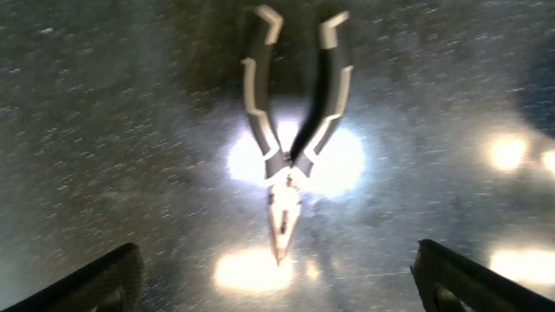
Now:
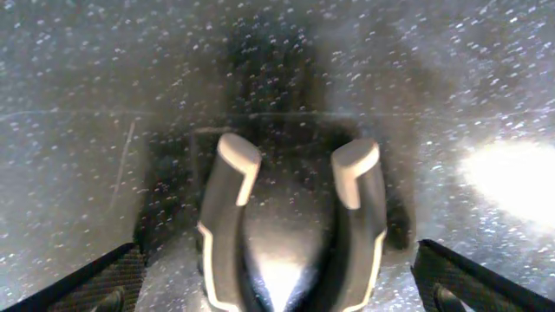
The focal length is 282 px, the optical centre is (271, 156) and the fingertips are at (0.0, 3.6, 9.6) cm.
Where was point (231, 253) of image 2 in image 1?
[264, 76]
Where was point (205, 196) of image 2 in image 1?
[249, 42]
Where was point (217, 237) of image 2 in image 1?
[258, 63]
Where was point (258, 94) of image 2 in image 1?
out of view
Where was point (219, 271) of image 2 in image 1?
[257, 87]
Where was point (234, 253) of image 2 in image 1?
[265, 77]
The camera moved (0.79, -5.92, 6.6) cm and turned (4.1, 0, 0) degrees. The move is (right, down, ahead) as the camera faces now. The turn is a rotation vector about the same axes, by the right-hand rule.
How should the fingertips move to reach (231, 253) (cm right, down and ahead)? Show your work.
Match in image 1: (264, 76)
Lens distortion: small
Without the rotation = (264, 76) rotated by (-4.1, 0, 0) degrees = (264, 97)
Disparity in y = 97 − 253 = -156 px
Pixels from centre = 97 − 156 = -59 px
Depth = (focal length × move down − pixels from centre × move ahead) ÷ disparity = (282 × (-5.92) − (-59) × 6.6) ÷ (-156) = (-1669.44 − (-389.4)) ÷ (-156) = -1280.04 ÷ (-156) = 8.2 cm
Right of the camera = (x − centre x) × depth ÷ focal length = (231 − 271) × 8.2 ÷ 282 = -1.2 cm
Down from the camera = (y − centre y) × depth ÷ focal length = (253 − 156) × 8.2 ÷ 282 = 2.8 cm
From the fingertips = (right, down, depth) − fingertips = (-1.2, 2.8, 8.2) − (0.0, 3.6, 9.6) = (-1.2, -0.8, -1.4) cm
Would the fingertips close on that exact spot? maybe
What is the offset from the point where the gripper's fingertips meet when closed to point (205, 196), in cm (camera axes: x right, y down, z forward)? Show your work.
Match in image 1: (249, 42)
Lens distortion: small
Without the rotation = (249, 42) rotated by (-4.1, 0, 0) degrees = (250, 65)
Disparity in y = 65 − 196 = -131 px
Pixels from centre = 65 − 156 = -91 px
Depth = (focal length × move down − pixels from centre × move ahead) ÷ disparity = (282 × (-5.92) − (-91) × 6.6) ÷ (-131) = (-1669.44 − (-600.6)) ÷ (-131) = -1068.84 ÷ (-131) = 8.2 cm
Right of the camera = (x − centre x) × depth ÷ focal length = (205 − 271) × 8.2 ÷ 282 = -1.9 cm
Down from the camera = (y − centre y) × depth ÷ focal length = (196 − 156) × 8.2 ÷ 282 = 1.2 cm
From the fingertips = (right, down, depth) − fingertips = (-1.9, 1.2, 8.2) − (0.0, 3.6, 9.6) = (-1.9, -2.4, -1.4) cm
Would the fingertips close on that exact spot? no
